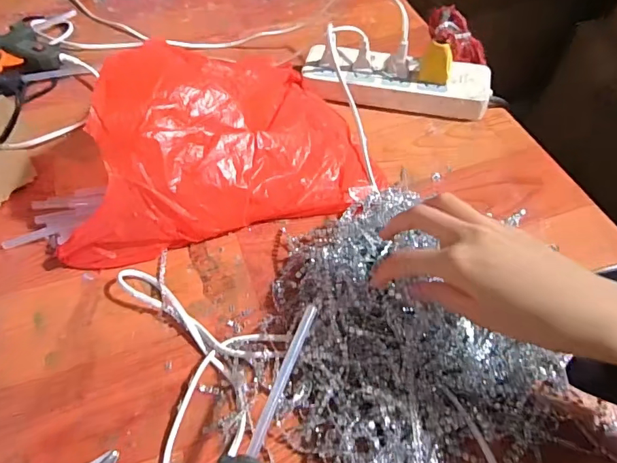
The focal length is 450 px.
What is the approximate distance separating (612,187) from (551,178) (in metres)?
1.538

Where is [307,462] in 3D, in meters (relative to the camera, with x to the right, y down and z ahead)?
(-0.001, 0.162, 0.316)

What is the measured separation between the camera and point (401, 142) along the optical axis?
1.713ft

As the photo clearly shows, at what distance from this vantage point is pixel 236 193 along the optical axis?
41.3 centimetres

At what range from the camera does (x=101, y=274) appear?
416mm

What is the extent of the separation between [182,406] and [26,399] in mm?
125

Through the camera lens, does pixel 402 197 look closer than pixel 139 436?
No

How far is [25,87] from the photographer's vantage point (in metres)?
0.580

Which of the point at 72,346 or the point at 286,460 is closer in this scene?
the point at 286,460

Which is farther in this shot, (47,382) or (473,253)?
(47,382)

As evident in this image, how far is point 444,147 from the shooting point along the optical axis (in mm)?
515

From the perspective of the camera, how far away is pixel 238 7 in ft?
2.333

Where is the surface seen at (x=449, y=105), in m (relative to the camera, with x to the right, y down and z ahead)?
(0.166, -0.149, 0.530)

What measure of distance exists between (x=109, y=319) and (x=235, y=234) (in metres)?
0.135

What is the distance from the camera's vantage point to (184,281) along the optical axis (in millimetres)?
409

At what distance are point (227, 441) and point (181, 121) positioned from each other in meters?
0.263

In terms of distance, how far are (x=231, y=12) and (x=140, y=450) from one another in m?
0.626

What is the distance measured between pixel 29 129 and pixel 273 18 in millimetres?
378

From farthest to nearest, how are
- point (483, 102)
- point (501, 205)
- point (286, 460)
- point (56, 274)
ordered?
point (483, 102), point (501, 205), point (56, 274), point (286, 460)

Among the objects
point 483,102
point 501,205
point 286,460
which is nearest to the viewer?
point 286,460

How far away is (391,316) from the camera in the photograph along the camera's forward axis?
0.332 meters

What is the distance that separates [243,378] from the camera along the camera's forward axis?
0.349 meters

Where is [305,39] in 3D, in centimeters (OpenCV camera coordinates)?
(-0.4, -27.8, 65.2)
